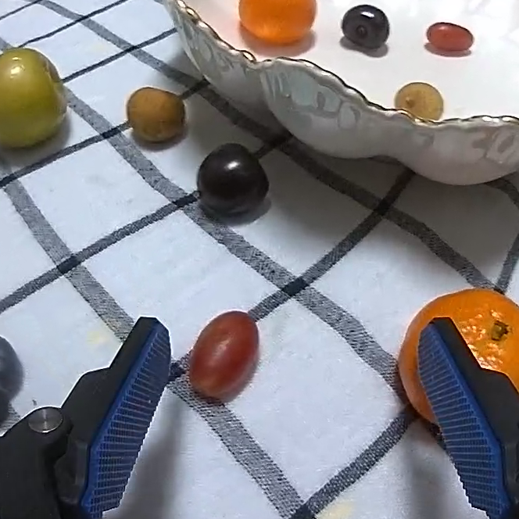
After exchanging the positions of the red grape at (223, 356) and the orange at (276, 7), would the camera see the orange at (276, 7) as the more distant of the two? Answer: no
If you moved straight from the lens to each object at the same pace, which trip, to the red grape at (223, 356) or the orange at (276, 7), would be slower? Answer: the orange
